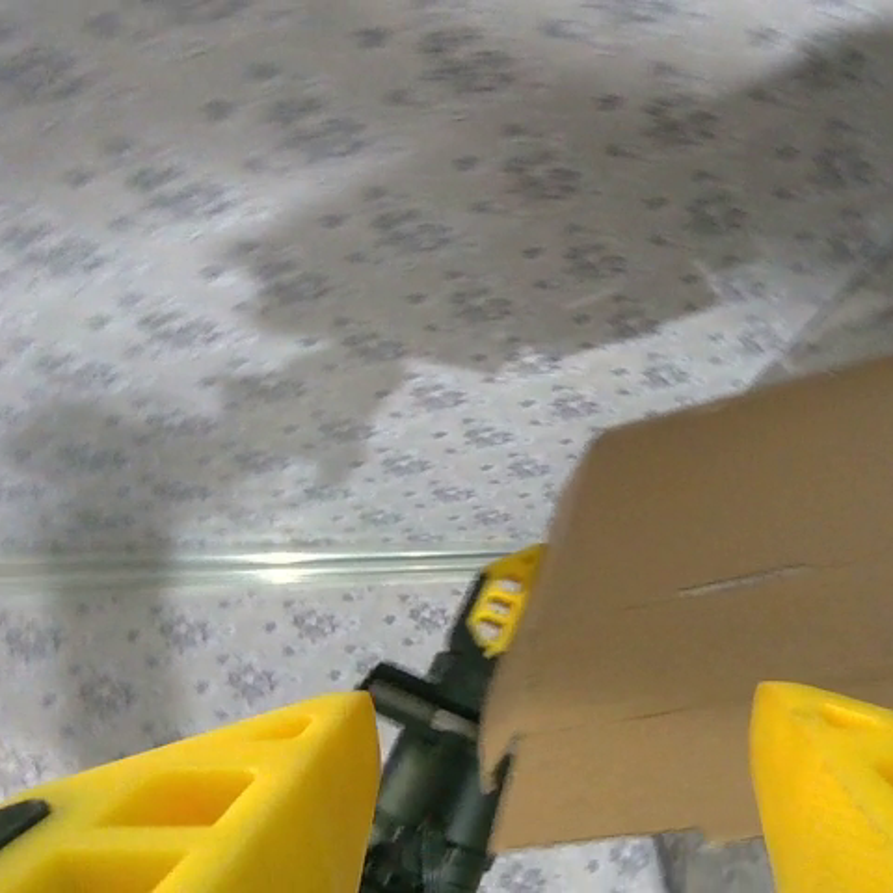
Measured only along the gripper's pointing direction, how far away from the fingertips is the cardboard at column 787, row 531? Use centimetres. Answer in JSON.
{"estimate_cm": 12.9}

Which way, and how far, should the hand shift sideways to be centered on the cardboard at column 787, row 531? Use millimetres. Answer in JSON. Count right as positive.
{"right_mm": 73}

